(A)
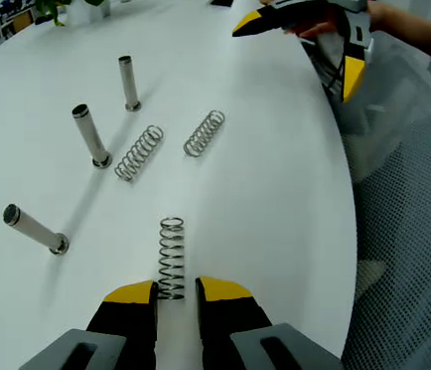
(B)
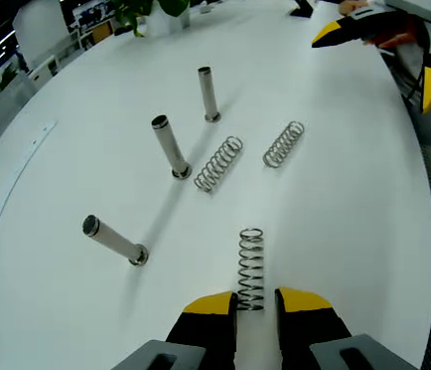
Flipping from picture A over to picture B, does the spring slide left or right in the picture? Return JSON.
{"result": "right"}
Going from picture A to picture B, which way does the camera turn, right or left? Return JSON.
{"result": "left"}
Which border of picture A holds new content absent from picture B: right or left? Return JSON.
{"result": "right"}
